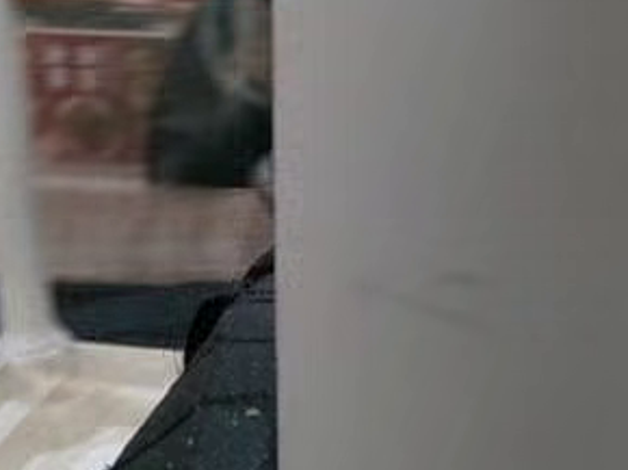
Tell me: the spot at column 40, row 429 or the spot at column 267, row 403, which is nearer the camera?
The spot at column 267, row 403

Which object, the spot at column 572, row 94 or the spot at column 200, row 406, has more distance to the camera?
The spot at column 200, row 406

the depth at the spot at column 148, row 451?
0.069m

Checking: how far is the spot at column 388, row 306 from my camera right now?
0.057m

